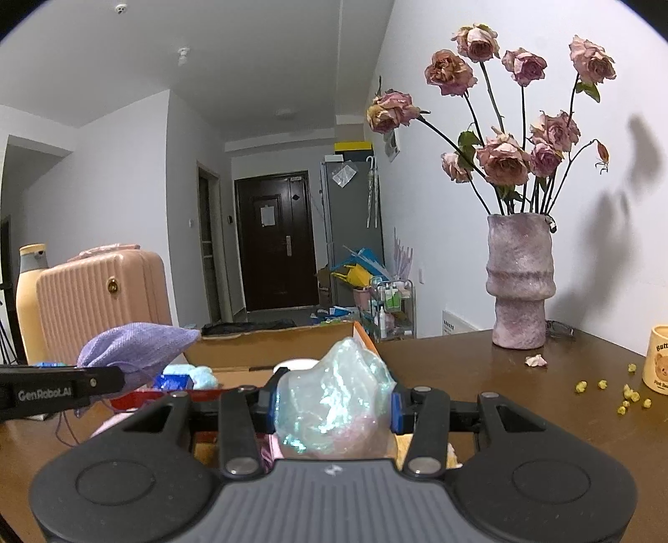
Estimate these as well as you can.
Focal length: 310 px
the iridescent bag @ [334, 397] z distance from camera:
10.7 cm
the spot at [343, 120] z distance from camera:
340.3 cm
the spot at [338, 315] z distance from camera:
295.2 cm
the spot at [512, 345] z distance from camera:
49.2 cm
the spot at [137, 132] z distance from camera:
227.7 cm
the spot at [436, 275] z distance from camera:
160.6 cm
